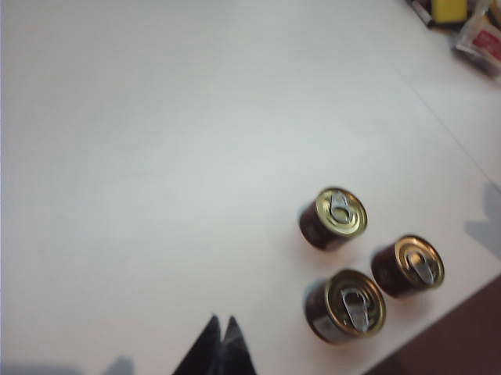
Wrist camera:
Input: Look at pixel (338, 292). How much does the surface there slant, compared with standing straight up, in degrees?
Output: 86
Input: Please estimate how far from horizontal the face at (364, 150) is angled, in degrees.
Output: 0
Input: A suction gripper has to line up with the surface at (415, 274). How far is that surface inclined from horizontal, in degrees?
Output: 2
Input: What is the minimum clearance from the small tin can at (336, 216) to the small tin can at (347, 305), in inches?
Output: 1.1
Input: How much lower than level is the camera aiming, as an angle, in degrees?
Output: 51
